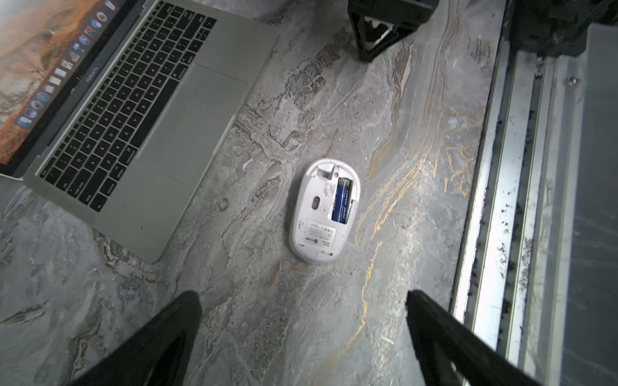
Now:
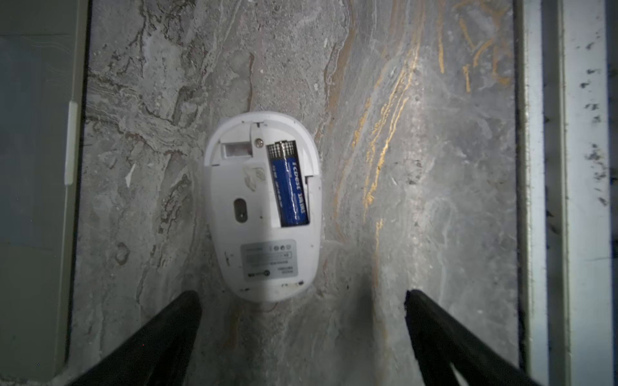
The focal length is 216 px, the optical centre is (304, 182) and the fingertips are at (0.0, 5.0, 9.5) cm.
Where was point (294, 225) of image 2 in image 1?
[337, 221]
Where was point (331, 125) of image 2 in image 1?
[368, 180]
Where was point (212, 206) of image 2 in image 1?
[303, 195]
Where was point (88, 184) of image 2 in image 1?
[220, 159]
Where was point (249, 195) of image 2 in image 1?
[323, 197]
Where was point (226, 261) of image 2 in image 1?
[298, 225]
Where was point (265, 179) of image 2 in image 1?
[333, 192]
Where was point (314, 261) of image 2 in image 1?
[341, 246]
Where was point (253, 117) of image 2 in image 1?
[335, 162]
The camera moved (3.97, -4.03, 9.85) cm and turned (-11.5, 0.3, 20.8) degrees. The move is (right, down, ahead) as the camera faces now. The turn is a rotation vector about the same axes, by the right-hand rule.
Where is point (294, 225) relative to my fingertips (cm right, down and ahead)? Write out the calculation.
Same point in image 1: (337, 221)
Lens distortion: small
With the camera's turn undone = (337, 221) rotated by (11.5, -0.3, -20.8) degrees = (339, 164)
Disparity in y = 164 − 225 = -61 px
Pixels from centre = 164 − 182 = -18 px
Depth = (focal length × move down − pixels from centre × move ahead) / disparity = (216 × (-4.03) − (-18) × 9.85) / (-61) = (-870.48 − (-177.3)) / (-61) = -693.18 / (-61) = 11.4 cm
Right of the camera ≈ -0.5 cm
Down from the camera ≈ 2.1 cm
Offset = (right, down, depth) − fingertips = (-0.5, 2.1, 11.4) − (0.0, 5.0, 9.5) = (-0.5, -2.9, 1.9) cm
Would closing now pinch that exact spot? no
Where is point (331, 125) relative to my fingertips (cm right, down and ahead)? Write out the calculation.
Same point in image 1: (368, 180)
Lens distortion: small
With the camera's turn undone = (368, 180) rotated by (11.5, -0.3, -20.8) degrees = (356, 114)
Disparity in x = 356 − 331 = 25 px
Pixels from centre = 356 − 304 = 52 px
Depth = (focal length × move right − pixels from centre × move ahead) / disparity = (216 × 3.97 − 52 × 9.85) / 25 = (857.52 − 512.2) / 25 = 345.32 / 25 = 13.8 cm
Right of the camera ≈ 1.7 cm
Down from the camera ≈ -3.4 cm
Offset = (right, down, depth) − fingertips = (1.7, -3.4, 13.8) − (0.0, 5.0, 9.5) = (1.7, -8.4, 4.3) cm
Would closing now pinch that exact spot? no
